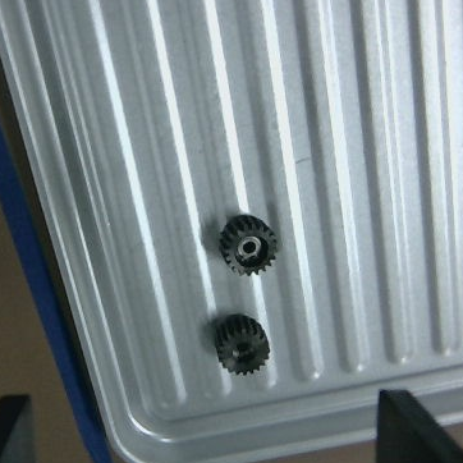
[request] Gripper pointing at the ribbed silver tray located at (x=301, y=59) with under 2 inches of offset from its axis? (Y/N)
[reply] N.
[request] Find the distance between the ribbed silver tray and the camera. (in inches) Number only.
[reply] 8.6
